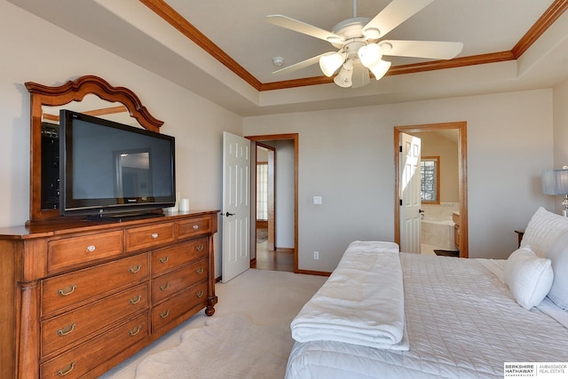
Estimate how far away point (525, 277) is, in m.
1.459
